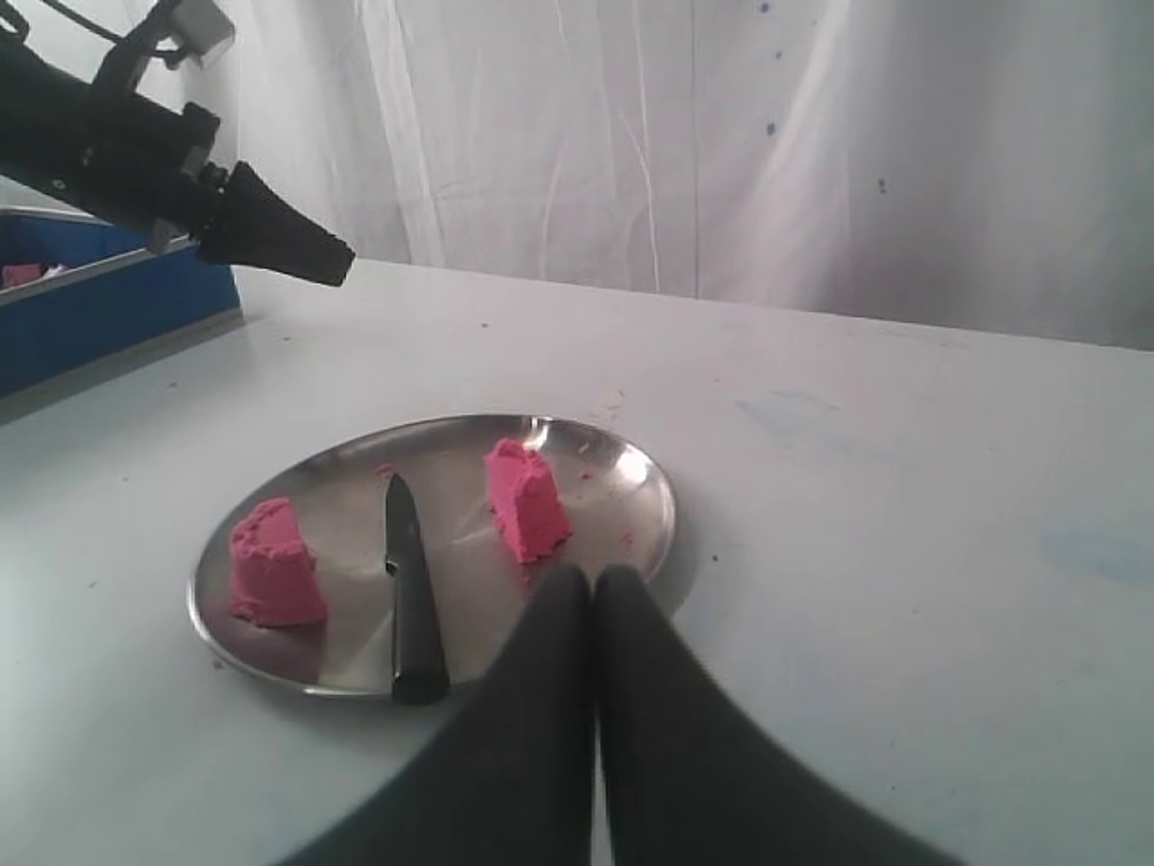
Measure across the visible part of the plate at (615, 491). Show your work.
Physical span ~ 23.7 cm
Edges: (188, 592), (675, 517)
Apparent span = sqrt((675 - 188)**2 + (592 - 517)**2) = 493 px
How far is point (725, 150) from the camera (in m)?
0.806
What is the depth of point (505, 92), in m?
0.912
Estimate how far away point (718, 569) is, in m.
0.434
